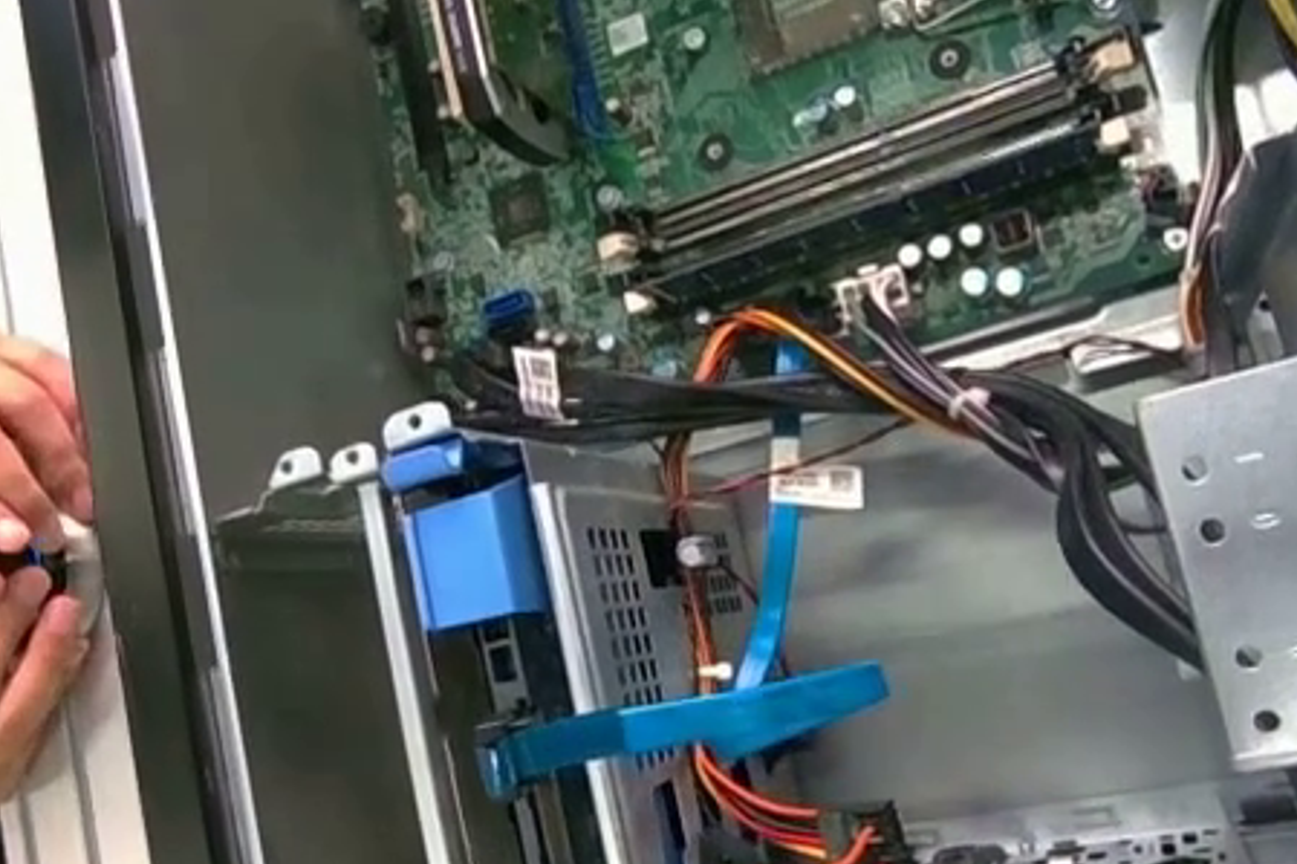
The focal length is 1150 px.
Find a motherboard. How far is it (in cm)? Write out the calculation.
Pixel: (723, 56)
Edges: (387, 109), (1139, 24)
Size in pixels = √((1139 − 387)² + (109 − 24)²) = 757 px
Real size ≈ 25.3 cm
Depth = focal length × real size / size in pixels = 1150 × 25.3 / 757 = 38.4 cm
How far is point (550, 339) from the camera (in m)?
0.384
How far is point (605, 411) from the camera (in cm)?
31.7
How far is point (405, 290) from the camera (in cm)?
41.1
